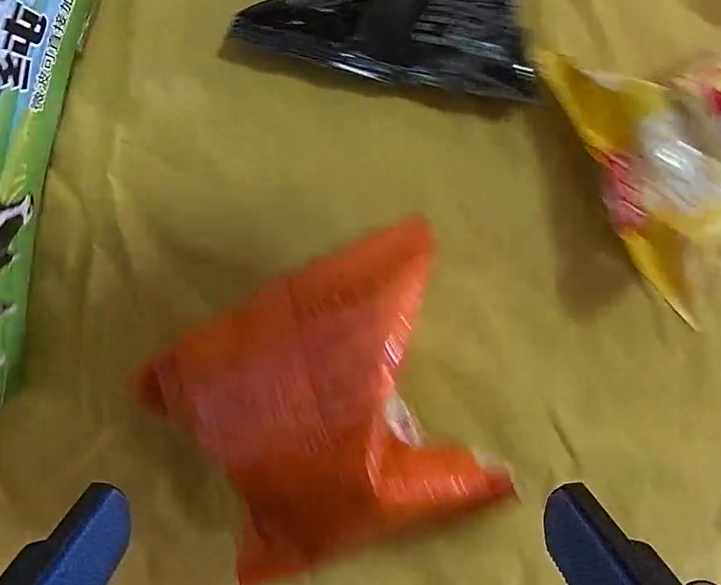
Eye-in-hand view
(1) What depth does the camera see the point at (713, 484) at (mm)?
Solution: Close to 128 mm.
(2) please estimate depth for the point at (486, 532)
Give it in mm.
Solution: 134 mm.
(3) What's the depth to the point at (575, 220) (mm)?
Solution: 122 mm or so.
